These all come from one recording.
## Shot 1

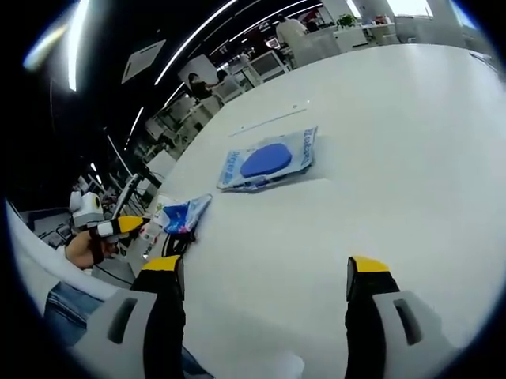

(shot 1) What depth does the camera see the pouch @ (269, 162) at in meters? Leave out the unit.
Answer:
0.300
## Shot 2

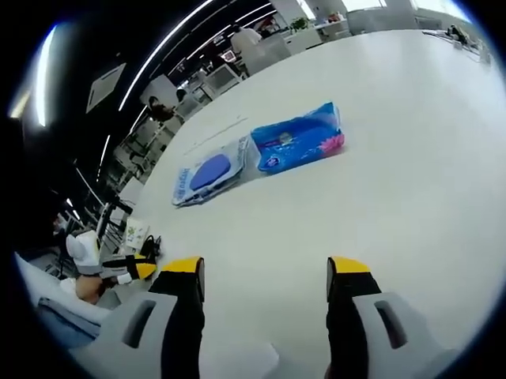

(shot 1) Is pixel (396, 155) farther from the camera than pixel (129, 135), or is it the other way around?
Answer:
pixel (129, 135)
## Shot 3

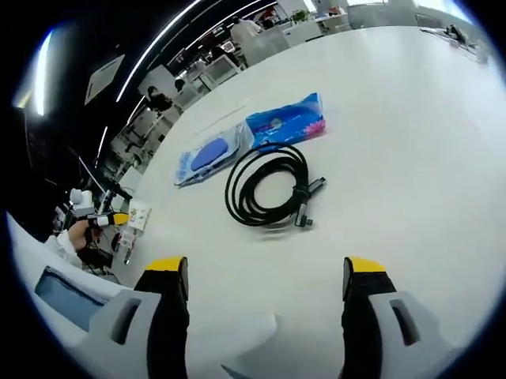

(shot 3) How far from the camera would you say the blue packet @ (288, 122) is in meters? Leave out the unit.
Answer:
0.263
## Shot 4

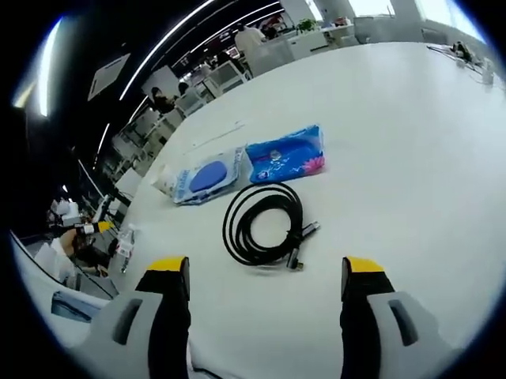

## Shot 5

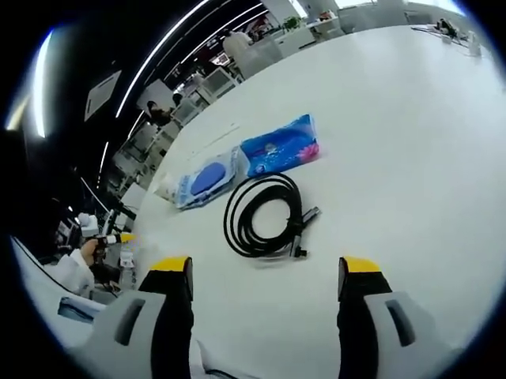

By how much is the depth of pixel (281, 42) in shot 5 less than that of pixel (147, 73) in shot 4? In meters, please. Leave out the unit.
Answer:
1.131
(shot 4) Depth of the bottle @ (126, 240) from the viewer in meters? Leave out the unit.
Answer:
0.383
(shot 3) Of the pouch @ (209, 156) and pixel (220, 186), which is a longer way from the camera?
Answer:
pouch @ (209, 156)
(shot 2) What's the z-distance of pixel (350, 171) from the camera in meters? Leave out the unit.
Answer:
0.168
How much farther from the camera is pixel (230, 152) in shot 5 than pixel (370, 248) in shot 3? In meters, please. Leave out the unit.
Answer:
0.247
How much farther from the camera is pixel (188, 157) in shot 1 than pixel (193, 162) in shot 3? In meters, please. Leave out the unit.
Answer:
0.363
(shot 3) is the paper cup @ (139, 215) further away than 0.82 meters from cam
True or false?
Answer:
false
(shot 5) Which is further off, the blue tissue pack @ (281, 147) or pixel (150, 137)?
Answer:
pixel (150, 137)
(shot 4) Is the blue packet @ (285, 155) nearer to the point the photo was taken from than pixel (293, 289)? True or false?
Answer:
false
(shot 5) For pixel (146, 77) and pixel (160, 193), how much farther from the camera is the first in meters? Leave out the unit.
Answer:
3.018
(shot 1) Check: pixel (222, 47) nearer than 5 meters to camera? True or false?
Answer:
true
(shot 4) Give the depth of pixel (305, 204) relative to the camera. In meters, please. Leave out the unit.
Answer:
0.218
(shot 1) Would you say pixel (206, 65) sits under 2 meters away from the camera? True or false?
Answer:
false
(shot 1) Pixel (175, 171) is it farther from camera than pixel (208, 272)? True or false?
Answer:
true
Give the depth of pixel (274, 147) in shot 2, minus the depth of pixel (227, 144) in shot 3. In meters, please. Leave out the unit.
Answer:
-0.084
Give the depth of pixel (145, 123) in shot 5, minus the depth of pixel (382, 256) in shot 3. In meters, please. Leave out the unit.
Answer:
3.941
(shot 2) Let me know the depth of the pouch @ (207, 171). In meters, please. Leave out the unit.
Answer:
0.326
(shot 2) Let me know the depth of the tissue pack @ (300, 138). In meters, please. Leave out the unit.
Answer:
0.229
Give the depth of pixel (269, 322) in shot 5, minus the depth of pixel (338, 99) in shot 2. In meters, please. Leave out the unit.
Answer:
-0.117
